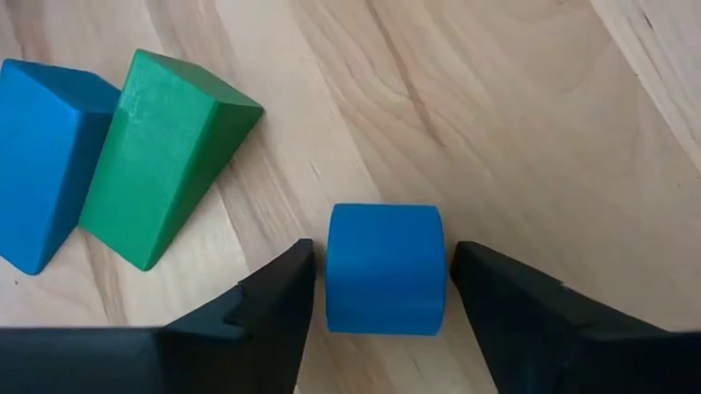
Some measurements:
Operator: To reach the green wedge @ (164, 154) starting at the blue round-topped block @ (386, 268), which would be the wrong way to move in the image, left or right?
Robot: right
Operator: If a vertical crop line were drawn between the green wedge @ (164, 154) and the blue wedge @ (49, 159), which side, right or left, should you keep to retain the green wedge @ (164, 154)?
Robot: right
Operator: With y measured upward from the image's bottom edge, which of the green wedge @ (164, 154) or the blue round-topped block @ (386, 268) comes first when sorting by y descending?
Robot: the green wedge
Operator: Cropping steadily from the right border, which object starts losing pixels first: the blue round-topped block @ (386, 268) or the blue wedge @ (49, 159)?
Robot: the blue round-topped block
